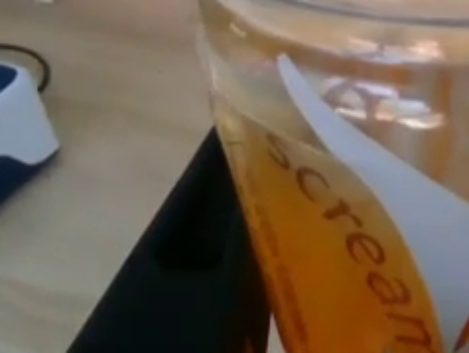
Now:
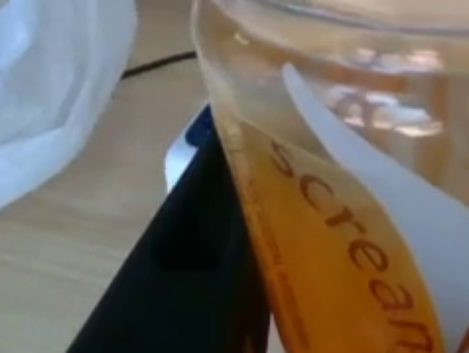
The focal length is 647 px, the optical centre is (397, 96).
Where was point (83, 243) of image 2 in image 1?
out of view
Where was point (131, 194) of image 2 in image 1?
out of view
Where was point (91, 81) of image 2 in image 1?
out of view
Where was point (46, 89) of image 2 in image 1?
out of view
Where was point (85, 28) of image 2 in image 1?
out of view
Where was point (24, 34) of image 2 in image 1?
out of view
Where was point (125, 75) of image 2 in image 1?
out of view
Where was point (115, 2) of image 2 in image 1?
out of view
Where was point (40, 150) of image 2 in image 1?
out of view
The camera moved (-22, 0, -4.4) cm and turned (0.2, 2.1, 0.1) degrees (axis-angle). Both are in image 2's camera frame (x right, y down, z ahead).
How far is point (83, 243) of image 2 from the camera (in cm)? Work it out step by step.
Same point in image 1: out of view, so can't triangulate
Depth by eye: about 36.3 cm
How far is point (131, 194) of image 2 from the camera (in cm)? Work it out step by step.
Same point in image 1: out of view, so can't triangulate
Depth by eye: about 39.6 cm
